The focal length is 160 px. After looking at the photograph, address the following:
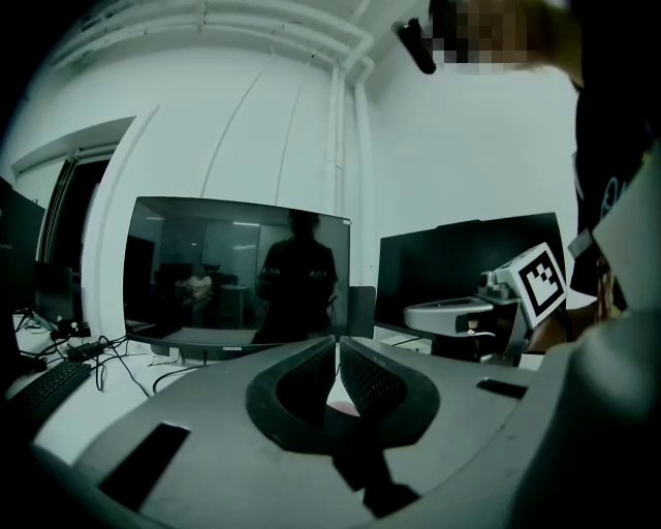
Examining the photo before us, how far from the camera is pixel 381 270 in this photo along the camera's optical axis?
1.786 feet

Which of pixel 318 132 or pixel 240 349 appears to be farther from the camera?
pixel 318 132

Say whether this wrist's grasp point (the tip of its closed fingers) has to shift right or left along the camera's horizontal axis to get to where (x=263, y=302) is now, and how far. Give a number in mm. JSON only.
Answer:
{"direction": "left", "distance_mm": 174}

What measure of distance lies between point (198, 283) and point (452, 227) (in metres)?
0.665

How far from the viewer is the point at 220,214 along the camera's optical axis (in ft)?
1.037

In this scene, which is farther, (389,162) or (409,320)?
(389,162)

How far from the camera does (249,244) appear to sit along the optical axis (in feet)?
1.122

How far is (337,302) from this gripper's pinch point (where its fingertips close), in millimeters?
319

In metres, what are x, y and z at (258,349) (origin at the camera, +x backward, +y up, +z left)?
(-0.331, -0.211, 0.183)

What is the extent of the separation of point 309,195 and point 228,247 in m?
0.460

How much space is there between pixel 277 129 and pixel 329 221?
25.35 inches

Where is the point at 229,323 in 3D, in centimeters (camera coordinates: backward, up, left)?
(-31.1, -14.1, 24.2)

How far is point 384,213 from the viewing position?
33.47 inches

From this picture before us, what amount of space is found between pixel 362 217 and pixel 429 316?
639 mm

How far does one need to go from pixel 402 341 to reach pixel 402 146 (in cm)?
113.5

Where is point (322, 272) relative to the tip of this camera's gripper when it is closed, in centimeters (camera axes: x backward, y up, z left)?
(-30.3, 2.9, 3.8)

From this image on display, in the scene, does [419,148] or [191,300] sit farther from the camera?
[419,148]

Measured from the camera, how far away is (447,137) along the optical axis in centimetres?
58.4

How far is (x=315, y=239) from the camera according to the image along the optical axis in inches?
16.16

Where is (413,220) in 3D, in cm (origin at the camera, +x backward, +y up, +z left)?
(-75.2, 22.4, -41.7)

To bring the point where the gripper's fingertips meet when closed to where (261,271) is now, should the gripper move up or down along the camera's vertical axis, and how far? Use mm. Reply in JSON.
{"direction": "up", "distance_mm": 35}

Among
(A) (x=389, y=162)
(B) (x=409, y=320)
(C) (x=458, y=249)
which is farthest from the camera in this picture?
(A) (x=389, y=162)

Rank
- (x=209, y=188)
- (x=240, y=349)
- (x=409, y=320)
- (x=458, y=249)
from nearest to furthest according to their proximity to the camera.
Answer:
(x=409, y=320) → (x=240, y=349) → (x=458, y=249) → (x=209, y=188)

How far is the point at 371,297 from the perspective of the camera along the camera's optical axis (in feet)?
1.972

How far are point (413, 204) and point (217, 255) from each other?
2.890ft

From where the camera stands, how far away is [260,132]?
0.580m

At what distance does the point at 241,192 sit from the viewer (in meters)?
0.541
